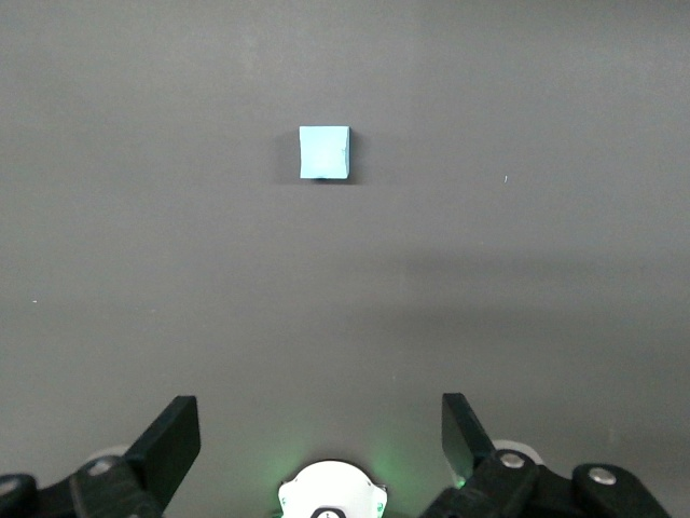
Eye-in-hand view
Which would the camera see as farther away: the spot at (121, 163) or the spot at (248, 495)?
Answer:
spot at (248, 495)
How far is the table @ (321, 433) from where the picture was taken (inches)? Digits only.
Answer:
27.0
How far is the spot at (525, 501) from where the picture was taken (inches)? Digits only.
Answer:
3.7
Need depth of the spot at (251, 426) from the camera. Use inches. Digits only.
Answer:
27.1
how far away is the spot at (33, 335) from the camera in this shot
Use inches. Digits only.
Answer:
25.9
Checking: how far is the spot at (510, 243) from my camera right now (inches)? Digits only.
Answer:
23.0
